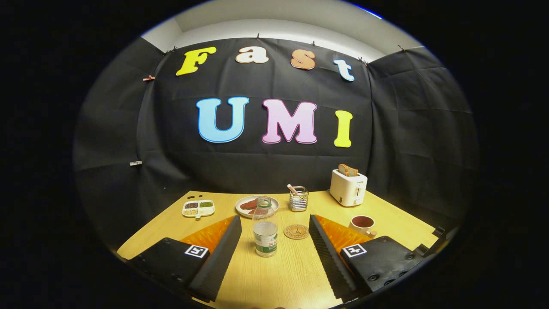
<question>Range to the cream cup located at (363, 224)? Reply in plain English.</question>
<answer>The distance from the camera to the cream cup located at (363, 224) is 33.0 cm.</answer>
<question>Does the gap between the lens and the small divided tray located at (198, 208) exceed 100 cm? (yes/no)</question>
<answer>no</answer>
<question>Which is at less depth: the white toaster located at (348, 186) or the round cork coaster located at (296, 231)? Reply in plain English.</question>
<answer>In this photo, of the white toaster located at (348, 186) and the round cork coaster located at (296, 231), the one closer to the camera is the round cork coaster.</answer>
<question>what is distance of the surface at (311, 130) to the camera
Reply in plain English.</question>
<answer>The distance from the camera to the surface at (311, 130) comes out to 84.4 cm.</answer>
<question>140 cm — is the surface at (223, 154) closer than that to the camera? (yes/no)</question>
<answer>yes</answer>
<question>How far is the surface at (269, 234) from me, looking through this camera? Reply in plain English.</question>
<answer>In camera coordinates, the surface at (269, 234) has a depth of 27.2 cm.</answer>
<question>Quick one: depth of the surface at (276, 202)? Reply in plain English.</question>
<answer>The surface at (276, 202) is at a depth of 64.4 cm.</answer>
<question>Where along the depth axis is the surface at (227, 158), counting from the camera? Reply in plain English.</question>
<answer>The surface at (227, 158) sits 76.6 cm from the camera.</answer>
